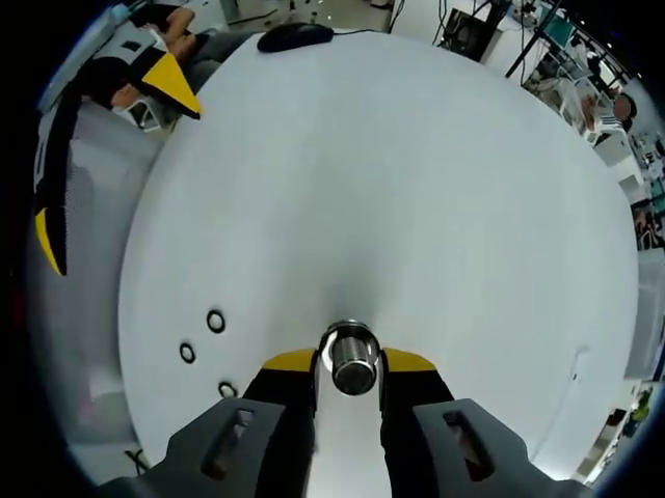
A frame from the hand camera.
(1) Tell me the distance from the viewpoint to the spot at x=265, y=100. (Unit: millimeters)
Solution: Around 179 millimeters
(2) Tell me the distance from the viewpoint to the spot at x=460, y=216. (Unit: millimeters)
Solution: Around 158 millimeters
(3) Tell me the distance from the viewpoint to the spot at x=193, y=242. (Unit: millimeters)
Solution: Around 154 millimeters
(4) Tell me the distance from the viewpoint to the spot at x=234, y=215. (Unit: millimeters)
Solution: Around 157 millimeters
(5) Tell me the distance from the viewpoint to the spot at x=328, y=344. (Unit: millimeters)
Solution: Around 127 millimeters
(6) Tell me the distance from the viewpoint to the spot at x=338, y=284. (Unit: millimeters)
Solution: Around 149 millimeters
